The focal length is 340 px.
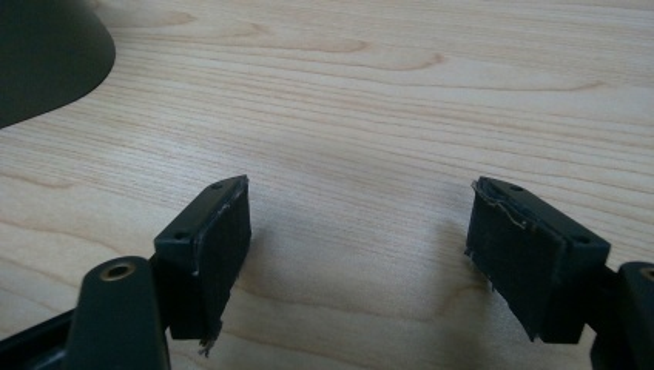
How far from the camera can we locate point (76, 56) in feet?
0.412

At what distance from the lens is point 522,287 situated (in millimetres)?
70

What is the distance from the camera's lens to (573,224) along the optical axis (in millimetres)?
64

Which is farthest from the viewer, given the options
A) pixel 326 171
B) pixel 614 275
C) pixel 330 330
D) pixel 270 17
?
pixel 270 17

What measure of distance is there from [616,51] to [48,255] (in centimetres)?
22.9

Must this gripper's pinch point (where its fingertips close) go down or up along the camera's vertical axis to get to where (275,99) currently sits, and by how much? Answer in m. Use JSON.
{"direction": "up", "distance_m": 0.040}

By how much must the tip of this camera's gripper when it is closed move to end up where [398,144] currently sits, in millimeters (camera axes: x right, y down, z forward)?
(17, -21, 10)

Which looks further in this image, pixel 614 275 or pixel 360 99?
pixel 360 99

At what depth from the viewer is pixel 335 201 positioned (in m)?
0.111

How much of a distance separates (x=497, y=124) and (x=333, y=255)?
3.13 inches

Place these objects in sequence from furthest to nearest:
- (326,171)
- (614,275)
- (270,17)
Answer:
(270,17)
(326,171)
(614,275)

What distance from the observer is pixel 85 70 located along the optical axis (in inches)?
5.16

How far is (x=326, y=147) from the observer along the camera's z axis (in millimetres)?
122

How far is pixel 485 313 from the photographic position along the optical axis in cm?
9.4

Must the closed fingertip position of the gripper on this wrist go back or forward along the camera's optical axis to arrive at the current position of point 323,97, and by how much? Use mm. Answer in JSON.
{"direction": "forward", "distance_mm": 21}

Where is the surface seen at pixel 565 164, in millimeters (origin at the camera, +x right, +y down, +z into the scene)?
(84, -7, 117)

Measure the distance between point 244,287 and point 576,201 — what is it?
0.360ft

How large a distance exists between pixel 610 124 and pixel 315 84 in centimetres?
11.3

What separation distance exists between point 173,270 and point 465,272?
80 mm

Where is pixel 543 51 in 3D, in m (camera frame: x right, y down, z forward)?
(0.094, -0.058, 0.144)

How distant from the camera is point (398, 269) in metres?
0.100

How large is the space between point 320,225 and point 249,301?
3.1cm

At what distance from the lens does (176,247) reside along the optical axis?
0.189ft

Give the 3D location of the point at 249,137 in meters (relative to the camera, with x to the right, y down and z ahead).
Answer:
(-0.029, -0.017, 0.125)

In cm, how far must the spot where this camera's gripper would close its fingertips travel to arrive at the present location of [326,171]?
1.5

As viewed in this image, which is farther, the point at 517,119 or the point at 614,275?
the point at 517,119

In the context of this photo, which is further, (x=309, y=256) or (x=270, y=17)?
(x=270, y=17)
